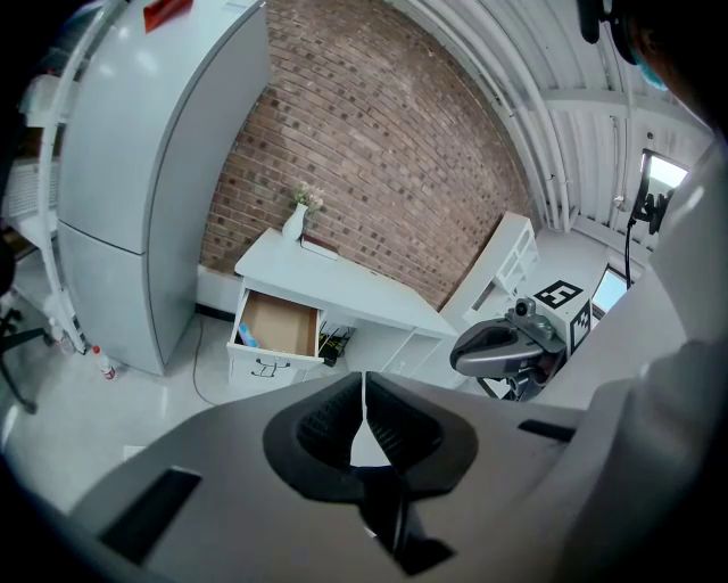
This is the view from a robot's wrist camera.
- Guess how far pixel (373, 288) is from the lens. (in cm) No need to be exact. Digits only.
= 102
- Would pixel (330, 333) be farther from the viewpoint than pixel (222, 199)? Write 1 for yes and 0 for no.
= 1
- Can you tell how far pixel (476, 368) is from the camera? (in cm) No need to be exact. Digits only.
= 16
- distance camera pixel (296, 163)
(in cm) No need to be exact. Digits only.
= 82
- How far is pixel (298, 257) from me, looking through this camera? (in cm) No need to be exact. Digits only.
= 79
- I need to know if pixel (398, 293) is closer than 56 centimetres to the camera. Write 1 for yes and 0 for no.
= 0
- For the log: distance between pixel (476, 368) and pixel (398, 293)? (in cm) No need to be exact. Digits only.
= 107
